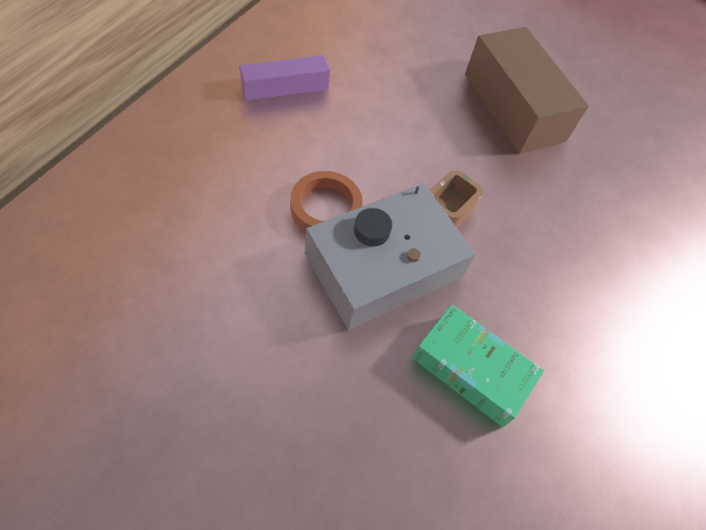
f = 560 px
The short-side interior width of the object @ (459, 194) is 4.2 centimeters.
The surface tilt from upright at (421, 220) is 90 degrees.
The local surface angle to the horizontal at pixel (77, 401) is 0 degrees.
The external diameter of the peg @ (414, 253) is 1.6 centimeters.
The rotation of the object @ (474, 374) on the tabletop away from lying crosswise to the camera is 38 degrees.
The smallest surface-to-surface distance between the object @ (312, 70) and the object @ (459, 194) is 26.3 centimeters.
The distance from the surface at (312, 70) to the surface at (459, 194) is 31.0 centimeters.
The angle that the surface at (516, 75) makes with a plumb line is 89 degrees.
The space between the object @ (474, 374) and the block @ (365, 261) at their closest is 3.9 centimeters.
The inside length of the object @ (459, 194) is 6.2 centimeters.
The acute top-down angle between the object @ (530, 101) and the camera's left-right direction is 68 degrees.
